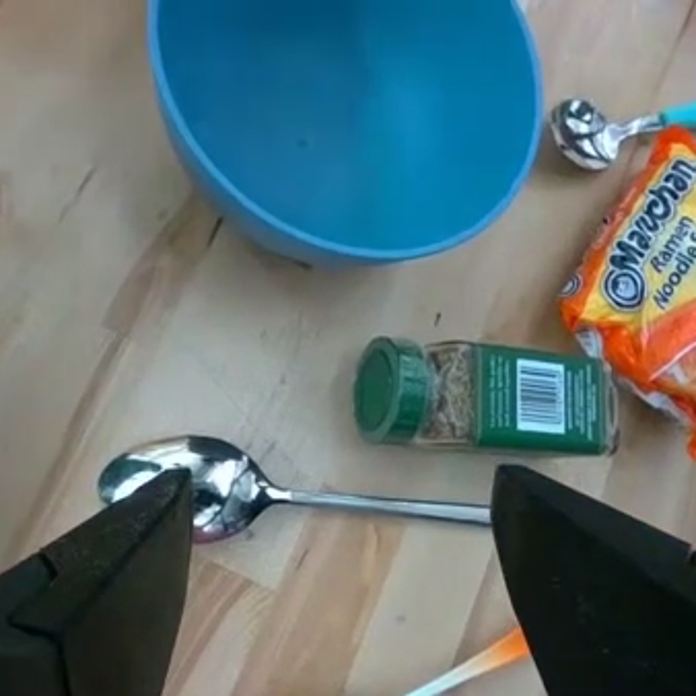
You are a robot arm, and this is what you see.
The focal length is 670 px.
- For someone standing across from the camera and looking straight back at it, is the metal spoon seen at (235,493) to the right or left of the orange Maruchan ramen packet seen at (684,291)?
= right
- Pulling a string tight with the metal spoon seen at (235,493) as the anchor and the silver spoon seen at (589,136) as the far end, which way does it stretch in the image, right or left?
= right
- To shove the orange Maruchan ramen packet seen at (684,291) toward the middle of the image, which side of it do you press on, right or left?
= right
